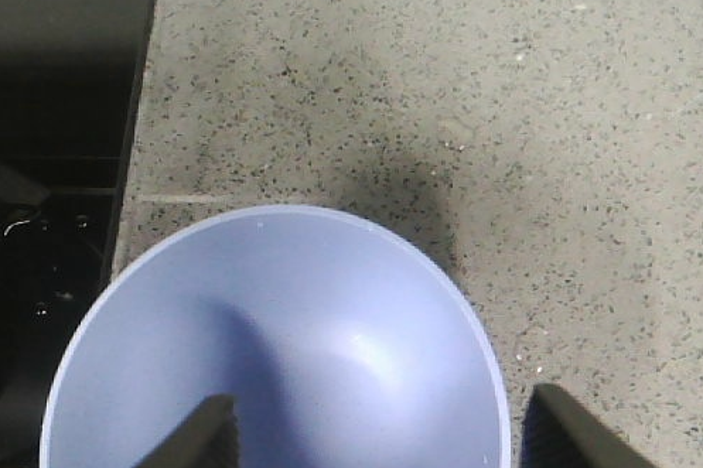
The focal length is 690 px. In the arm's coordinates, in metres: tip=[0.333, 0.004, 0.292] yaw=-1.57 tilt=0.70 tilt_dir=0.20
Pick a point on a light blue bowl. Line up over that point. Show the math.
Light blue bowl: at (350, 352)
Going straight down, the gripper lands at: (450, 460)
Error right in the picture: about -0.041 m
Error up in the picture: about 0.044 m
Picture right, in the arm's axes = (cos(yaw), sin(yaw)) = (cos(-1.57), sin(-1.57)) = (0.001, -1.000)
Picture up, in the arm's axes = (-sin(yaw), cos(yaw)) = (1.000, 0.001)
Move = error right * picture right + error up * picture up = -0.041 * (0.001, -1.000) + 0.044 * (1.000, 0.001) = (0.044, 0.041) m
New position = tip + move = (0.333, 0.004) + (0.044, 0.041) = (0.377, 0.045) m
Length of the move = sqrt(0.044^2 + 0.041^2) = 0.060 m
Lined up to begin with (within 0.02 m)? 0.060 >= 0.02, so no
